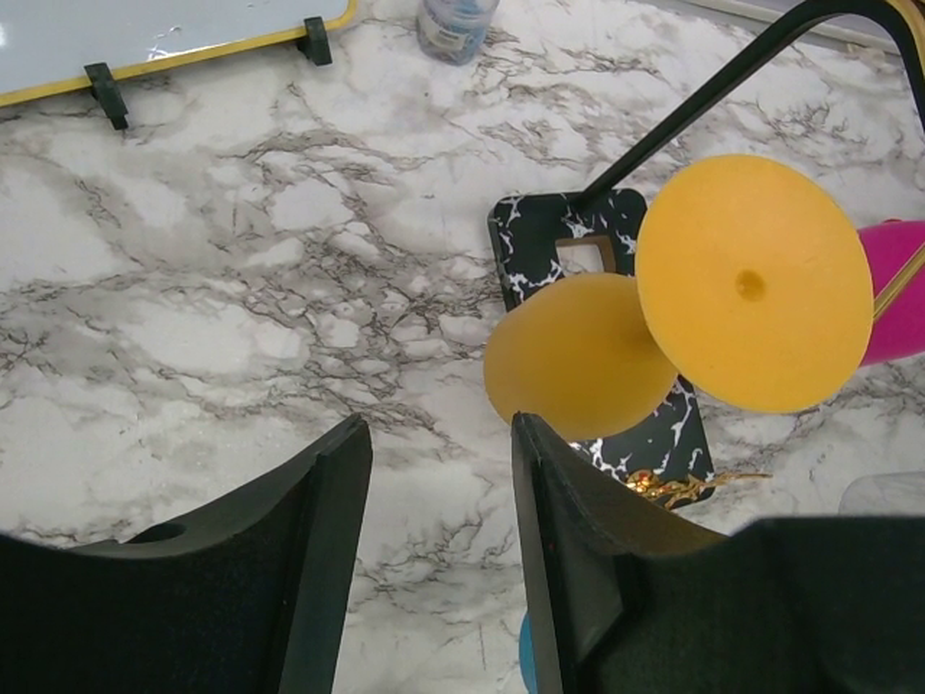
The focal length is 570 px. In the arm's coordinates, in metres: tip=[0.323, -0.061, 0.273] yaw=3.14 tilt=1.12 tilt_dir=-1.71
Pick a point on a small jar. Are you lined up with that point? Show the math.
Small jar: pixel (451, 25)
Where the gripper would land, going straight down: (350, 461)
Gap right in the image ≈ 0.057 m
Gap up in the image ≈ 0.327 m
Image right, in the arm's axes = (cos(yaw), sin(yaw)) = (cos(3.14), sin(3.14)) = (-1.000, 0.002)
Image up, in the arm's axes = (-sin(yaw), cos(yaw)) = (-0.002, -1.000)
Move = gap right × image right + gap up × image up = 0.057 × (-1.000, 0.002) + 0.327 × (-0.002, -1.000) = (-0.058, -0.327) m
New position = tip + move = (0.323, -0.061) + (-0.058, -0.327) = (0.265, -0.388) m
Length of the move = √((-0.058)² + (-0.327)²) = 0.332 m
Lined up (within 0.02 m)? 0.332 ≥ 0.02, so no
